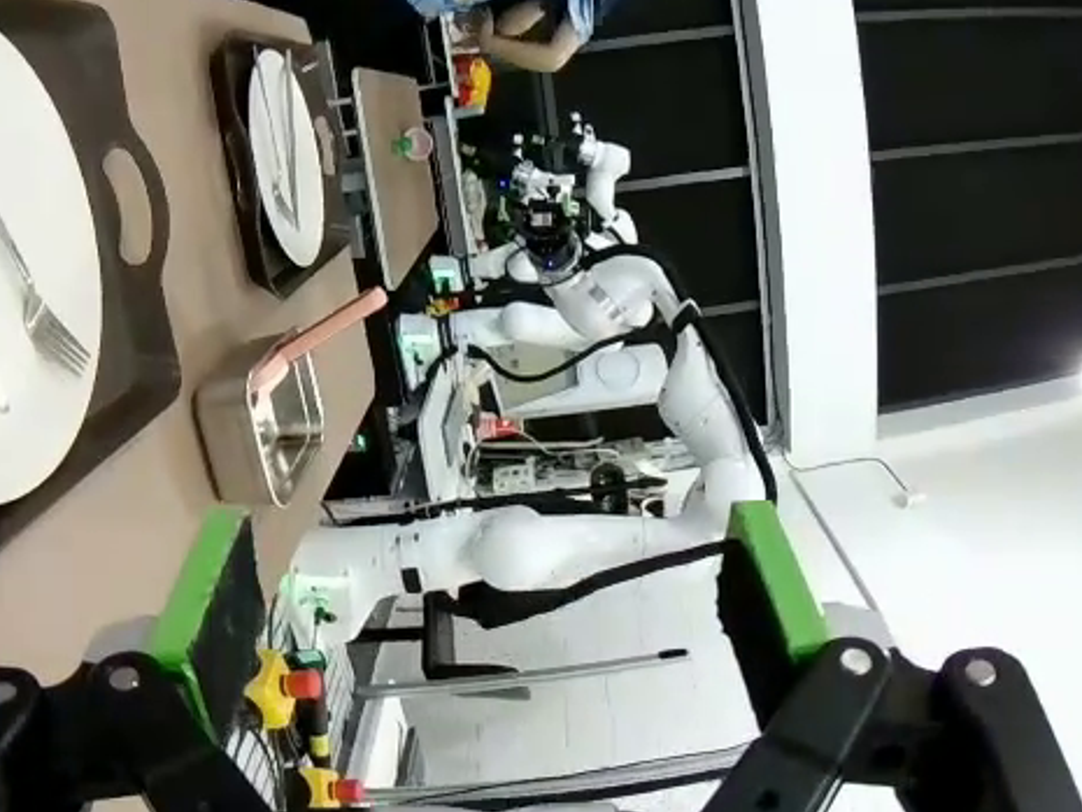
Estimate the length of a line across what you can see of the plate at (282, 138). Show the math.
True size ≈ 25.8 cm
Opposite edges: (268, 49), (304, 267)
Size in pixels = √((304 − 268)² + (267 − 49)²) = 221 px
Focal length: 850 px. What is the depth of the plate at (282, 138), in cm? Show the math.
Distance from the camera = focal length × true size ÷ size in pixels = 850 × 25.8 ÷ 221 = 99.2 cm
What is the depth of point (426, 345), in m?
2.342
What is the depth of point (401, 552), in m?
1.182
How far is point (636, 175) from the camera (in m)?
4.907
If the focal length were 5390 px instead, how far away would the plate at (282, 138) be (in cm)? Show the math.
Distance from the camera = focal length × true size ÷ size in pixels = 5390 × 25.8 ÷ 221 = 629.2 cm
